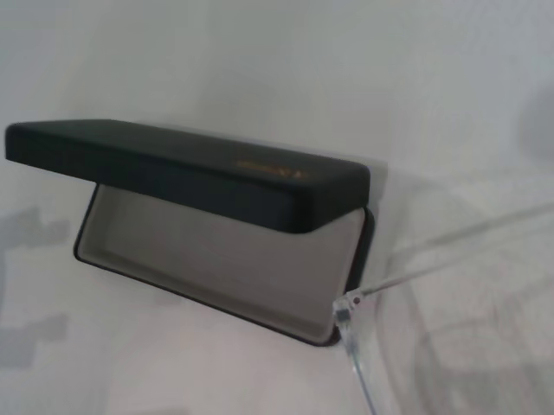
Question: Is the spot at pixel 170,87 at a shallower depth than the spot at pixel 49,132? Return a boolean.
Answer: false

Question: How far is the spot at pixel 366,347 from where the picture was taken? In centimeters, please.
Answer: 24.0 cm, roughly.

Question: Measure the straight-line distance from the spot at pixel 157,35 to the spot at pixel 486,34. In centimeters, please.
Answer: Just about 19.5 cm.

Question: How far away from the viewer does the spot at pixel 427,284 sit? In centimeters, please.
Answer: The depth is 23.2 cm.

Question: Does the spot at pixel 486,34 lie beyond 10 cm of the camera? Return a boolean.
Answer: true

Question: Tell me the distance between the camera and the spot at pixel 157,35. In centimeters, please.
Answer: 32.9 cm, roughly.

